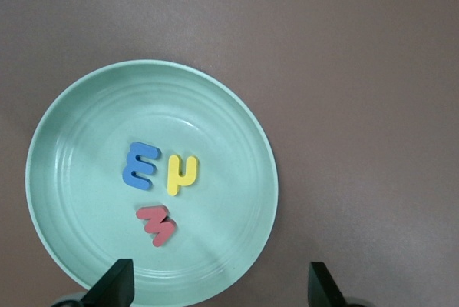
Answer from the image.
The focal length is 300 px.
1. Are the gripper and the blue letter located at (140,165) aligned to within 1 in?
No.
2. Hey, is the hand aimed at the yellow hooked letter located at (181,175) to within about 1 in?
No.
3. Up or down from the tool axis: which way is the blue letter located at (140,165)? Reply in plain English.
In the tool frame, pointing straight at the blue letter located at (140,165) requires the gripper to move up.
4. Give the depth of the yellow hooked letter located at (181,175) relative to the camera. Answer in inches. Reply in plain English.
The yellow hooked letter located at (181,175) appears at a camera distance of 9.9 in.
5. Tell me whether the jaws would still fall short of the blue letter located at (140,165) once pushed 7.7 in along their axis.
No.
